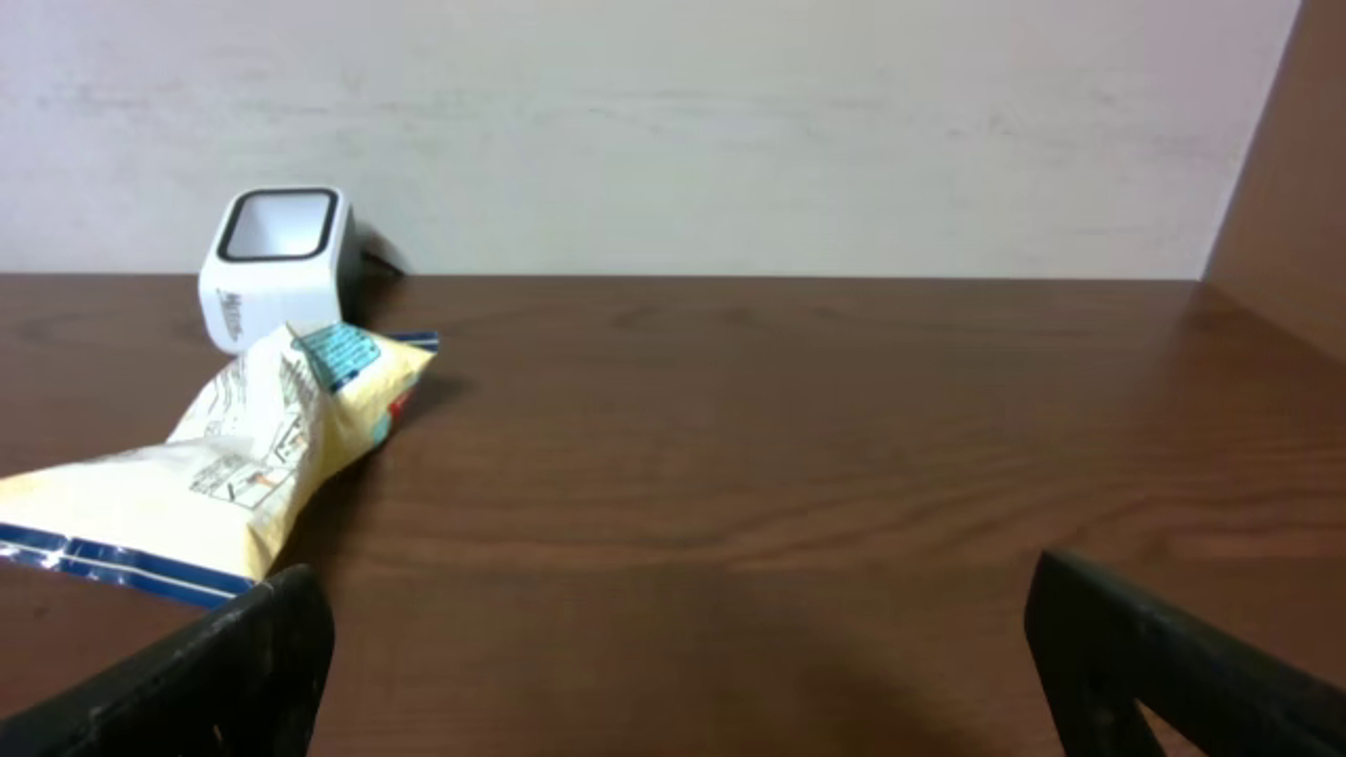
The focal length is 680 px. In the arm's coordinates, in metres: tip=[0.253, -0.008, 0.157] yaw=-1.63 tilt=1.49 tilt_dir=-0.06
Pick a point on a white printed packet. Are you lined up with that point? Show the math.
White printed packet: pixel (160, 518)
Where the gripper would land if lowered vertically: below the image
Gap right in the image ≈ -0.197 m
Gap up in the image ≈ 0.136 m
Image right, in the arm's axes = (cos(yaw), sin(yaw)) = (cos(-1.63), sin(-1.63)) = (-0.059, -0.998)
Image up, in the arm's axes = (-sin(yaw), cos(yaw)) = (0.998, -0.059)
Move = gap right × image right + gap up × image up = -0.197 × (-0.059, -0.998) + 0.136 × (0.998, -0.059) = (0.147, 0.189) m
Target = tip + move = (0.253, -0.008) + (0.147, 0.189) = (0.400, 0.181) m
Length of the move = √(0.147² + 0.189²) = 0.239 m
Lined up (within 0.02 m)? 0.239 ≥ 0.02, so no
